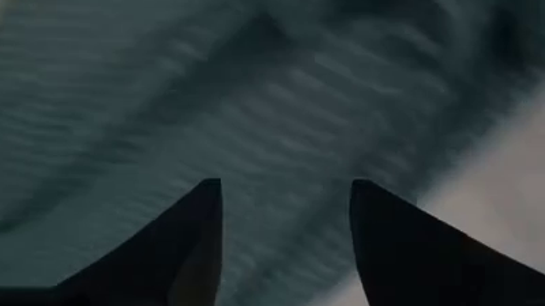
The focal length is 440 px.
**Compute the depth of point <23, 212> in camera coordinates.**
I'd say 244mm.

**Of point <431, 80> and point <335, 257>, which sits deeper in the scene?**
Point <335, 257> is the more distant one.

**What's the as-the-crow-flies distance from point <23, 212> to point <47, 127>?**
Approximately 54mm.

**Report the depth value at point <47, 127>.**
That's 230mm.

**What depth does the camera see point <176, 46> at?**
Approximately 200mm.

**camera to point <342, 75> distance pls**
Maybe 184mm.

